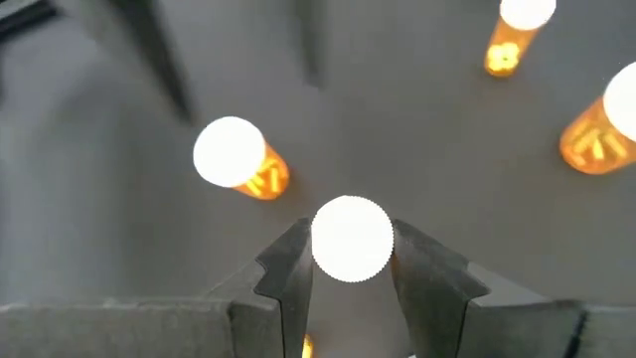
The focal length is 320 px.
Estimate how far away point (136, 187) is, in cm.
30.0
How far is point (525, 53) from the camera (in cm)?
24.5
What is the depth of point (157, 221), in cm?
28.5
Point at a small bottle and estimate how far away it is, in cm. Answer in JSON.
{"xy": [518, 16], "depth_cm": 19.2}
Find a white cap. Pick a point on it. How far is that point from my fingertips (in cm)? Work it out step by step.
Where the fingertips would meet: at (350, 238), depth ≈ 11.0 cm
White cap: at (229, 153), depth ≈ 20.6 cm
Forward = object depth − fingertip depth = 20.6 − 11.0 = 9.6 cm
Right of the fingertips ≈ -6.9 cm
Down from the fingertips ≈ -3.8 cm
Distance = √(forward² + right² + down²) = √(9.6² + (-6.9)² + (-3.8)²) = 12.4 cm
